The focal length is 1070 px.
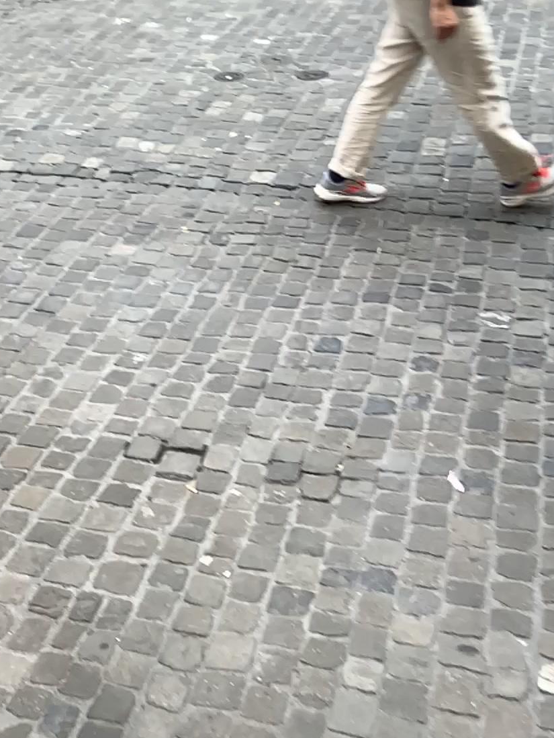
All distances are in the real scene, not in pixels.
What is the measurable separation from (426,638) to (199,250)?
208cm

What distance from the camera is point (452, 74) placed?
3.98 meters

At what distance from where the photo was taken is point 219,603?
246 centimetres

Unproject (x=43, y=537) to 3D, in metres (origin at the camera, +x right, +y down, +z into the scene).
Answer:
(-0.59, 0.42, 2.64)

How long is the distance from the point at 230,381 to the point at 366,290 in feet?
2.45

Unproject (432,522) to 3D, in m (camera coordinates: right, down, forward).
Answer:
(0.39, 0.39, 2.70)

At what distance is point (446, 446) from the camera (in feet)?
9.76

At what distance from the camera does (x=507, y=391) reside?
3.21m

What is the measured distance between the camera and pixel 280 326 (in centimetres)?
355

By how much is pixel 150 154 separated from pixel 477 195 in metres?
1.48

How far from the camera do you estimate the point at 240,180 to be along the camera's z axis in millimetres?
4633

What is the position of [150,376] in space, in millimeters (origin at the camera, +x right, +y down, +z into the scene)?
(-394, 23, 3283)

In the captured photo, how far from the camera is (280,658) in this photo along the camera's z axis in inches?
91.0

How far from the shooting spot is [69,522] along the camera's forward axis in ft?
8.82

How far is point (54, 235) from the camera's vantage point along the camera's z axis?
4.18 metres
